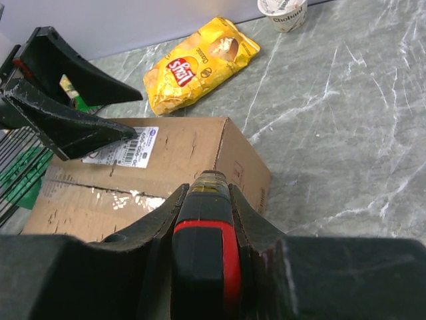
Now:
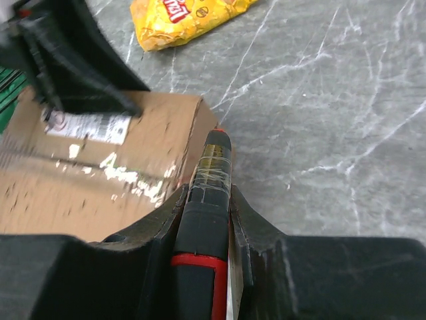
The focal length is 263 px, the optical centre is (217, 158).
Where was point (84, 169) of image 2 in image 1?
moved
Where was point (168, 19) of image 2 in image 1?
[176, 83]
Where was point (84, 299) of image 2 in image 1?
on the gripper
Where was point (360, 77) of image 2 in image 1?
[374, 108]
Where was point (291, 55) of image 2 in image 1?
[297, 97]
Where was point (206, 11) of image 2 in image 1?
[210, 71]
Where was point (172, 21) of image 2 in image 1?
[179, 85]
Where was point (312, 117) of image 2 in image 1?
[330, 156]
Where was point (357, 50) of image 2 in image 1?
[366, 82]
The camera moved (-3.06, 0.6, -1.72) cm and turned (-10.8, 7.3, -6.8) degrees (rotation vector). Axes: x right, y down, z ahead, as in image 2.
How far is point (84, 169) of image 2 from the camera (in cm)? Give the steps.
Match in image 1: it moved, so can't triangulate
Estimated depth ≈ 28.2 cm
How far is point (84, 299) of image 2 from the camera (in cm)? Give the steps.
Match in image 1: it moves with the camera, so can't triangulate
Estimated depth ≈ 4.0 cm
